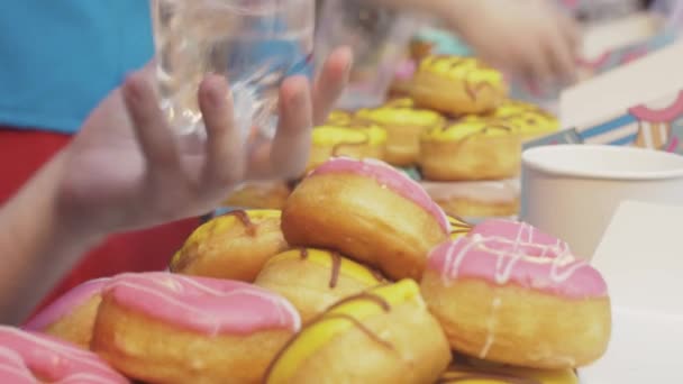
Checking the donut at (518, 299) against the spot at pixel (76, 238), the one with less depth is the donut at (518, 299).
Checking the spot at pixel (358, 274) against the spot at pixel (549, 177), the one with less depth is the spot at pixel (358, 274).
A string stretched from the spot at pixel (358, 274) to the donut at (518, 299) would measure 79 mm.
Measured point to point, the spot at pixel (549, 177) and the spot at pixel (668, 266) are 92 mm apart.
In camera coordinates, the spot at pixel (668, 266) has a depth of 673 mm.
